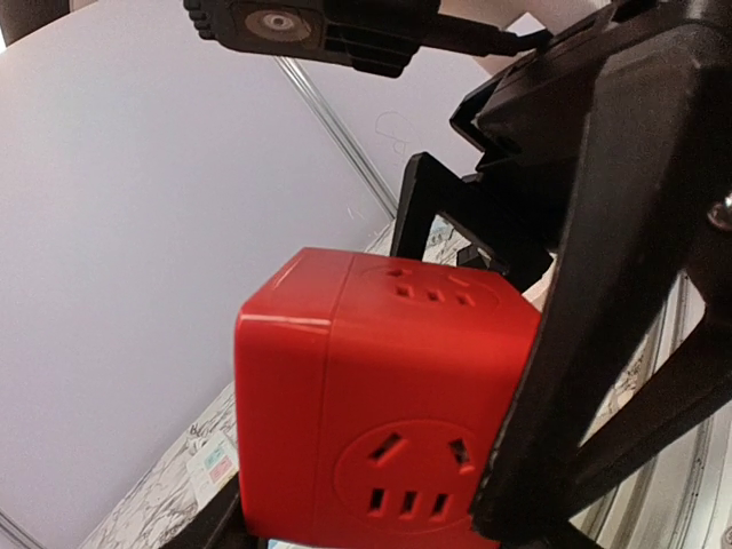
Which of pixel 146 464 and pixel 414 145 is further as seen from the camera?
pixel 414 145

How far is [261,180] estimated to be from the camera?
2.784 feet

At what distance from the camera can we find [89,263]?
0.621m

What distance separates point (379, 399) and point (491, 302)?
0.032 metres

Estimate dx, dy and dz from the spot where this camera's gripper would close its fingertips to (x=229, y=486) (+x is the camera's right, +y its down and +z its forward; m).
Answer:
(-0.035, -0.005, -0.014)

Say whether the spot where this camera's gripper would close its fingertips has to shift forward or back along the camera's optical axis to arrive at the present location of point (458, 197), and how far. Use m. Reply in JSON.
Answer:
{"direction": "forward", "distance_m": 0.040}

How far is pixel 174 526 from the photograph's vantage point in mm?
399

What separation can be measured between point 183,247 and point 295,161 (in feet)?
1.129

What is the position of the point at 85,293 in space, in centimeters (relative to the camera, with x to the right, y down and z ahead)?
(-56.2, 2.1, 61.2)

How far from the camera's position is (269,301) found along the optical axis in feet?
0.212

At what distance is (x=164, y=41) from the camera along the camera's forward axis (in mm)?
720

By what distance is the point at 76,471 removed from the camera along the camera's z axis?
0.544 meters

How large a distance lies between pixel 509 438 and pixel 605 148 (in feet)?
0.147

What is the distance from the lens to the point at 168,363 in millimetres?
693

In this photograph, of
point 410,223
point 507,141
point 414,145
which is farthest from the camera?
point 414,145

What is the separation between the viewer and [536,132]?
0.256ft

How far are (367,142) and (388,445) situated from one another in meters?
0.969

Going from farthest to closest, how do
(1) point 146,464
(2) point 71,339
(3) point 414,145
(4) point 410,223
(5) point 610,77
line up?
(3) point 414,145 > (1) point 146,464 > (2) point 71,339 > (4) point 410,223 > (5) point 610,77

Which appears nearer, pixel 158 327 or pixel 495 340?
pixel 495 340

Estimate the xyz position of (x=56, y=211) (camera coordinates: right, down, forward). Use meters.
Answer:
(-0.631, -0.143, 0.584)

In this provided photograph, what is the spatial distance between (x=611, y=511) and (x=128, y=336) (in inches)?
31.00

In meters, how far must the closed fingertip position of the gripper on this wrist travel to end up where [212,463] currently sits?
0.426

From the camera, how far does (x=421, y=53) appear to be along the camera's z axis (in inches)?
26.74

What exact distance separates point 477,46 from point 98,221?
0.806 metres

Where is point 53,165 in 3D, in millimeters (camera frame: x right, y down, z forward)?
(-656, -241, 580)

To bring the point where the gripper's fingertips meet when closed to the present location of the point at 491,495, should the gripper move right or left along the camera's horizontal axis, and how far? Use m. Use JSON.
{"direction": "right", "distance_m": 0.019}

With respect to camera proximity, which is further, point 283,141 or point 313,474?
point 283,141
